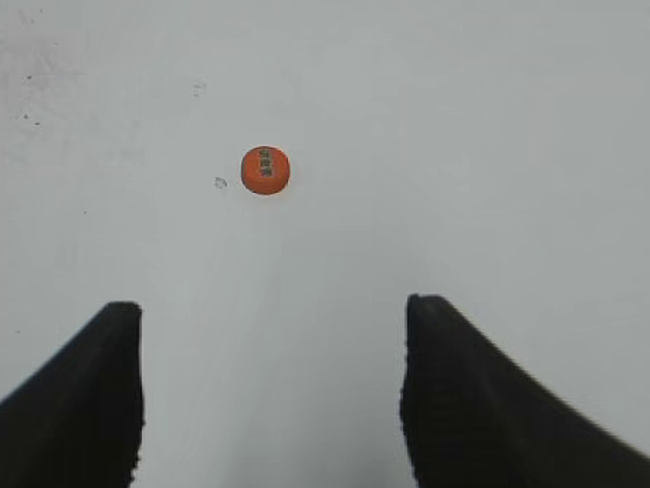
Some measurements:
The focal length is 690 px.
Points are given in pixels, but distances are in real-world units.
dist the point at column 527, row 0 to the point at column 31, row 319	43 centimetres
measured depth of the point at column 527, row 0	54 centimetres
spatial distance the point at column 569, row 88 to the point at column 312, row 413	30 centimetres
